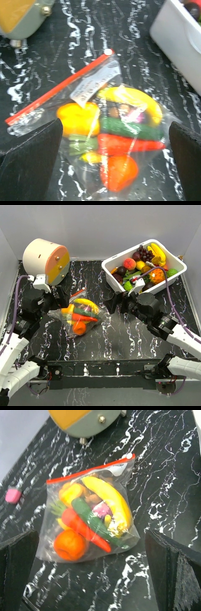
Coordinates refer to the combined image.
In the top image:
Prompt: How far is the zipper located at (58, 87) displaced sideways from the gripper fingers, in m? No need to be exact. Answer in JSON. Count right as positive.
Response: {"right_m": -0.13}

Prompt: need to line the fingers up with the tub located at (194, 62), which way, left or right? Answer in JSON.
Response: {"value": "right"}

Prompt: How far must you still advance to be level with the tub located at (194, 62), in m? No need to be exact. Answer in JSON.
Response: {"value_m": 0.27}

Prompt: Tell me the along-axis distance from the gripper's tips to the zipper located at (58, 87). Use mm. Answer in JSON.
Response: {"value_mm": 195}

